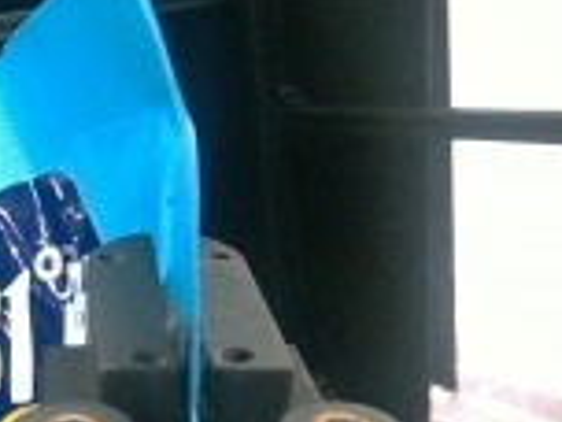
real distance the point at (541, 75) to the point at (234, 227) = 0.7 m
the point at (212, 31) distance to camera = 1.5 m
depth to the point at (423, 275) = 1.4 m
